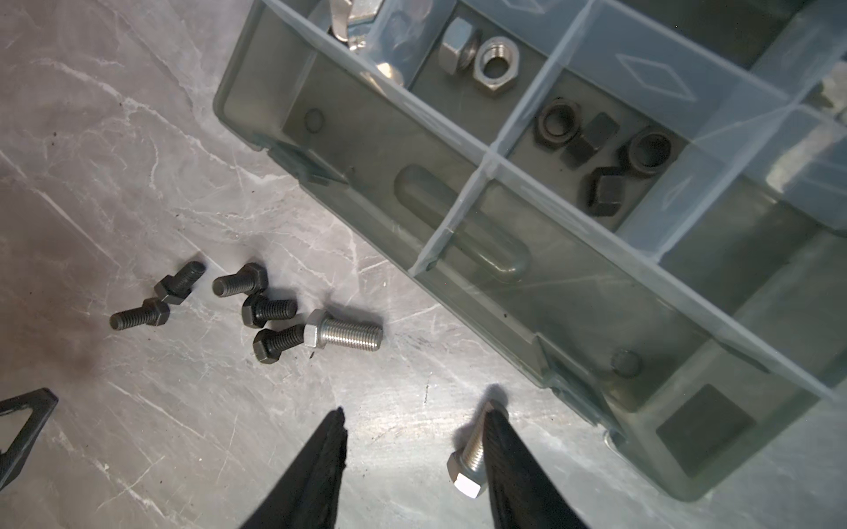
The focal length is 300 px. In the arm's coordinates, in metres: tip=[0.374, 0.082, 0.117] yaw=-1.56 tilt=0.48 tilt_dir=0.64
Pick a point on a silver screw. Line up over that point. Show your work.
Silver screw: at (349, 337)
Going straight down, the gripper lands at: (458, 326)
Error right in the picture: about -0.070 m
Error up in the picture: about -0.008 m
Picture right, in the arm's axes = (cos(yaw), sin(yaw)) = (cos(-1.56), sin(-1.56)) = (0.011, -1.000)
Picture up, in the arm's axes = (-sin(yaw), cos(yaw)) = (1.000, 0.011)
Move = error right * picture right + error up * picture up = -0.070 * (0.011, -1.000) + (-0.008) * (1.000, 0.011) = (-0.009, 0.070) m
Target = tip + move = (0.374, 0.082) + (-0.009, 0.070) = (0.365, 0.152) m
Length of the move = sqrt((-0.009)^2 + 0.070^2) = 0.071 m
Lined up before the move (within 0.02 m)? 0.071 >= 0.02, so no
